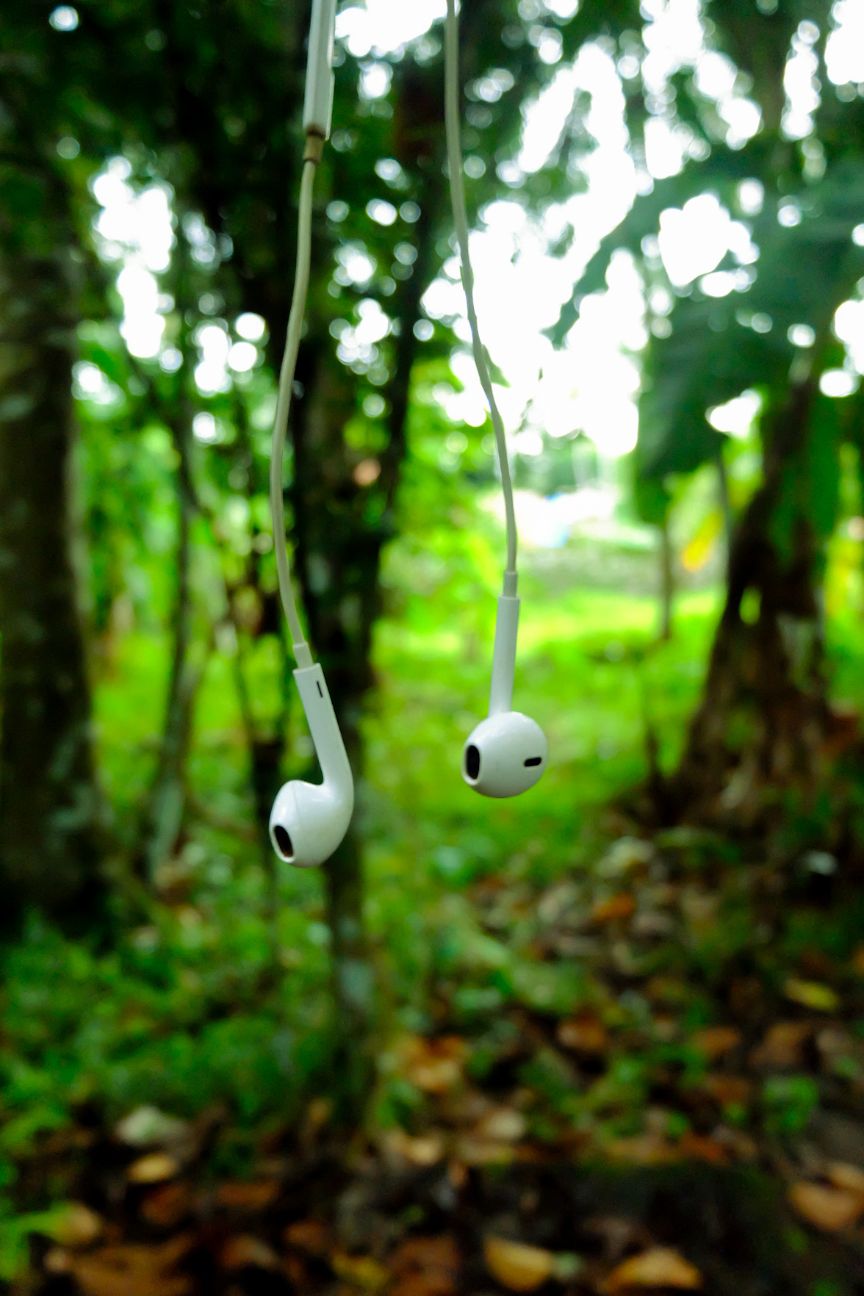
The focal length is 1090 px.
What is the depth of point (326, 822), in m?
0.180
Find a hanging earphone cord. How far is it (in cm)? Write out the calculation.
Position in the image: (285, 395)
Endpoints: (297, 664), (308, 135)
Size in pixels = sqrt((308 - 297)**2 + (664 - 135)**2) = 529 px
True size ~ 8.3 cm
Depth = focal length * true size / size in pixels = 1090 * 8.3 / 529 = 17.1 cm
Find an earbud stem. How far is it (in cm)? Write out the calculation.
Position in the image: (325, 731)
Endpoints: (305, 666), (347, 804)
Size in pixels = sqrt((347 - 305)**2 + (804 - 666)**2) = 144 px
True size ~ 2.5 cm
Depth = focal length * true size / size in pixels = 1090 * 2.5 / 144 = 18.9 cm
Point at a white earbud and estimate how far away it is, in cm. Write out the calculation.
Position in the image: (504, 729)
Endpoints: (502, 796), (509, 573)
Size in pixels = sqrt((509 - 502)**2 + (796 - 573)**2) = 223 px
True size ~ 3.8 cm
Depth = focal length * true size / size in pixels = 1090 * 3.8 / 223 = 18.6 cm
